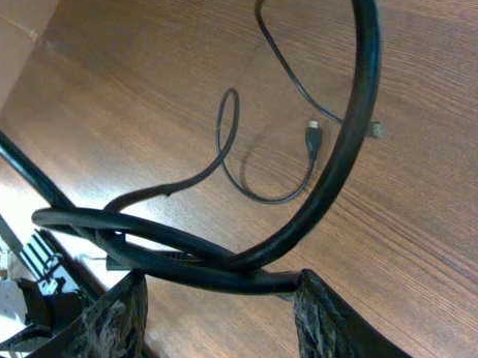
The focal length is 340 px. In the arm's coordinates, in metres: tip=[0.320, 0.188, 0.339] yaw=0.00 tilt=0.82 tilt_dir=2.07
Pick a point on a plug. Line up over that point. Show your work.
Plug: pixel (315, 131)
Going straight down, the gripper lands at: (217, 293)
Offset right in the picture ≈ -0.032 m, ignoring height (the point only appears right of the landing spot because of the viewpoint)
Offset up in the picture ≈ 0.178 m
Picture right, in the arm's axes = (cos(yaw), sin(yaw)) = (cos(0.00), sin(0.00)) = (1.000, 0.000)
Picture up, in the arm's axes = (-sin(yaw), cos(yaw)) = (0.000, 1.000)
Move = offset right × picture right + offset up × picture up = -0.032 × (1.000, 0.000) + 0.178 × (0.000, 1.000) = (-0.032, 0.178) m
Goal = tip + move = (0.320, 0.188) + (-0.032, 0.178) = (0.288, 0.366) m
Distance to move = √((-0.032)² + 0.178²) = 0.181 m
Lined up to begin with (within 0.02 m)? 0.181 ≥ 0.02, so no
